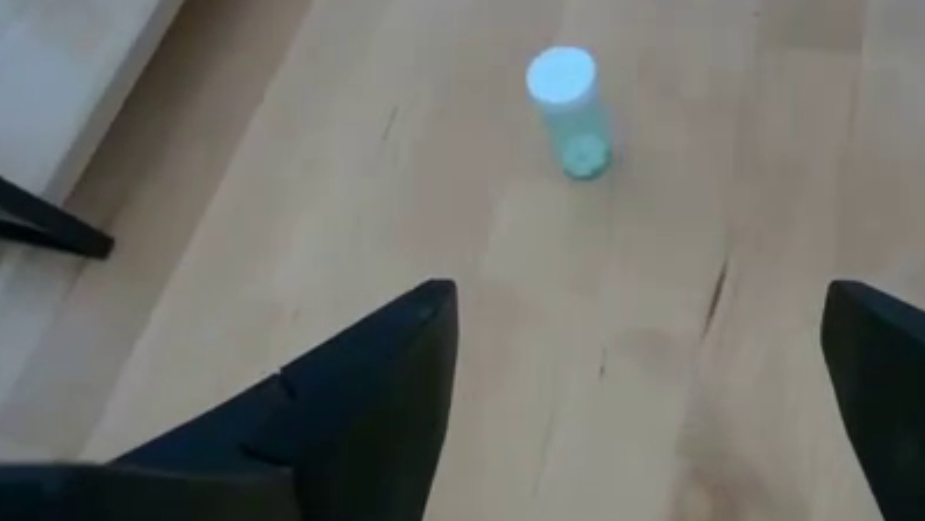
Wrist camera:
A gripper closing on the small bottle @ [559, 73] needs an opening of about 2.3 cm.
